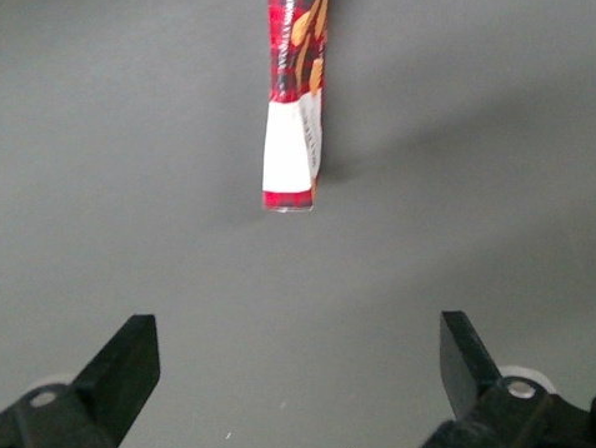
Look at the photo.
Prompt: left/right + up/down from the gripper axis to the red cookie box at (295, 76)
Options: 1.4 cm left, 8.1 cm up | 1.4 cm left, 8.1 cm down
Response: 1.4 cm left, 8.1 cm up

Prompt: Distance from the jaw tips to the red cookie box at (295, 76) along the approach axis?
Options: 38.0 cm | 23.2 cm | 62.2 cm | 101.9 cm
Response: 23.2 cm

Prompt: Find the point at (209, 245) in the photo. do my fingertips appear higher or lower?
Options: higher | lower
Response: lower

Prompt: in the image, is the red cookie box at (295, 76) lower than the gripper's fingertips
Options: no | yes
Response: no

